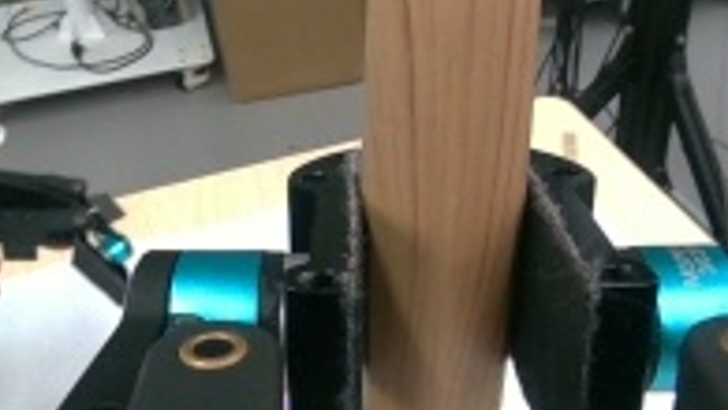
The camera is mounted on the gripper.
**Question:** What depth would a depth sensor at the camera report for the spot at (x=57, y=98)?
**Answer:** Approximately 2.153 m.

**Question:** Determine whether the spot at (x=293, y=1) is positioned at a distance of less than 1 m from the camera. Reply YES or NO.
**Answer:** NO

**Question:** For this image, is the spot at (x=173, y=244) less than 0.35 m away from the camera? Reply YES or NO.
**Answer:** NO

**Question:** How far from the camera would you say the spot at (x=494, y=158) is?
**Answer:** Estimated at 0.086 m.

